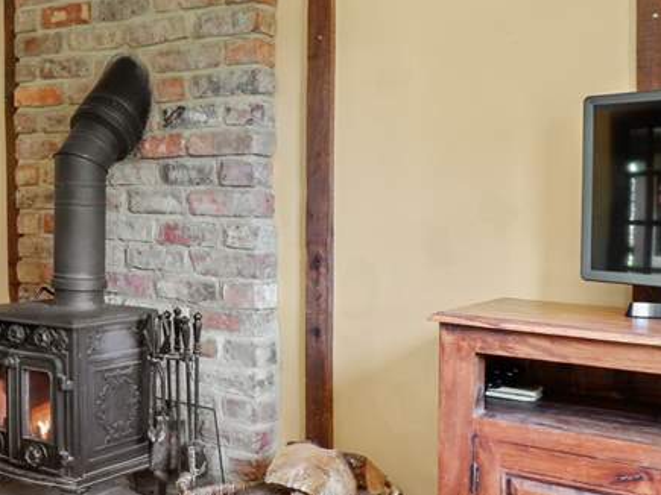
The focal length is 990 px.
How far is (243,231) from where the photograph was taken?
3.03 m

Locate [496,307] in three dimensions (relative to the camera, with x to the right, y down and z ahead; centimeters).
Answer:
(37, 14, 250)

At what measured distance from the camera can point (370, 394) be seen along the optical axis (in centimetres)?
299

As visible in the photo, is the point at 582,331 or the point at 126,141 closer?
the point at 582,331

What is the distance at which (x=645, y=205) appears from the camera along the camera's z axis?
2.44m

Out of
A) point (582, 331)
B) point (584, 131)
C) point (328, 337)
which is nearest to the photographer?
point (582, 331)

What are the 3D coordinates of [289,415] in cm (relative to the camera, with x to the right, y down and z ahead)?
(-13, 52, 311)

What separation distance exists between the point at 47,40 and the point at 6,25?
0.36 meters

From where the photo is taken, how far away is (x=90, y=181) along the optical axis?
3.04m

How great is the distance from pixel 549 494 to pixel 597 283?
0.64 m

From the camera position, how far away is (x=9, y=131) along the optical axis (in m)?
3.65

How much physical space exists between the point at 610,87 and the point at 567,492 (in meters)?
1.03

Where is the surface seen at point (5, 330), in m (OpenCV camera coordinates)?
(-0.98, 0.26, 2.90)

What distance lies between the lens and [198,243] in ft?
10.2

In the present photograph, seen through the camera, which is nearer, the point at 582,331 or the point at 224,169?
the point at 582,331

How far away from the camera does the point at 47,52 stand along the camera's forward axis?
3413 millimetres

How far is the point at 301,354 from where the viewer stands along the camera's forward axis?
309 centimetres

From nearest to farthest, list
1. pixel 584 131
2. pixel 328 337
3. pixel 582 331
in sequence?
pixel 582 331
pixel 584 131
pixel 328 337

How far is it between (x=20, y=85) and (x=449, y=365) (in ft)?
6.61

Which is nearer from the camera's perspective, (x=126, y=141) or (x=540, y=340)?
(x=540, y=340)

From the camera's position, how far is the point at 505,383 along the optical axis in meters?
2.50

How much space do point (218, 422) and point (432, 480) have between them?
0.65m

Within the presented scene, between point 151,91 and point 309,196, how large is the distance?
2.06 feet
